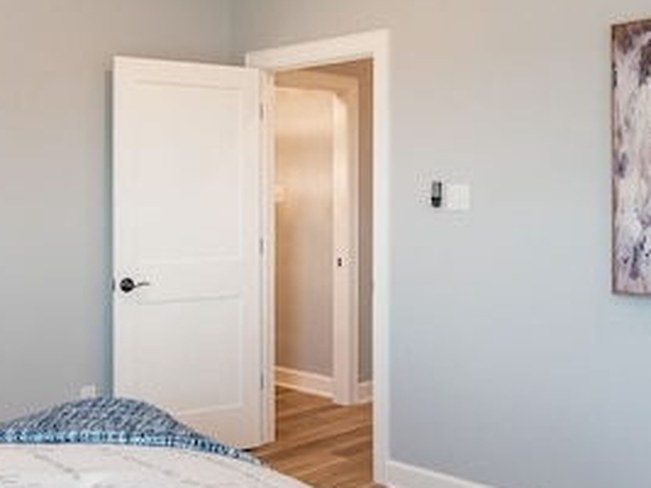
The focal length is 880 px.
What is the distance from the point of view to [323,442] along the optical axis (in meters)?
4.86

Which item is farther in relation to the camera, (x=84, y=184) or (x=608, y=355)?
(x=84, y=184)

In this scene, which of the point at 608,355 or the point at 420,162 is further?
the point at 420,162

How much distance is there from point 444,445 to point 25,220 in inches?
83.4

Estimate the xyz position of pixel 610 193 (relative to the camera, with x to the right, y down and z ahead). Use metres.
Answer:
(1.05, -0.18, 3.26)

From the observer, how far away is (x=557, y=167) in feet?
11.3

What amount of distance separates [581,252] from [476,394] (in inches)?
30.6

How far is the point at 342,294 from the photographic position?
5896 millimetres

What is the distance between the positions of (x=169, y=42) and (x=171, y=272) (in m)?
1.18

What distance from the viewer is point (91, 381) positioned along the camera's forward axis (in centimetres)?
420

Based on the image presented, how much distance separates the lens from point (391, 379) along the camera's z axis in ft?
13.3

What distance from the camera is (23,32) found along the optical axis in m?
3.92

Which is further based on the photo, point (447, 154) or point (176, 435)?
point (447, 154)

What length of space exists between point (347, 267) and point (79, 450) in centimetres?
383

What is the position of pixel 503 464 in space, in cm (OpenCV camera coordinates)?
(74, 91, 365)

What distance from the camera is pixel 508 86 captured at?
11.7ft

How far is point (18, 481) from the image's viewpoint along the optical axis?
1831 millimetres

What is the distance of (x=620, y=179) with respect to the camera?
319 centimetres

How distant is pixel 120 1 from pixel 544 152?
7.19 feet

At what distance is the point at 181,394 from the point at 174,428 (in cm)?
212

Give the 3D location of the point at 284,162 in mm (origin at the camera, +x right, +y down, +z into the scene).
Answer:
(-304, -596, 6427)

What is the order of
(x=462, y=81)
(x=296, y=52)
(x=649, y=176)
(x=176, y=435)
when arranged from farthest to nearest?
(x=296, y=52) > (x=462, y=81) > (x=649, y=176) > (x=176, y=435)

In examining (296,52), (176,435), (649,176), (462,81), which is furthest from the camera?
(296,52)
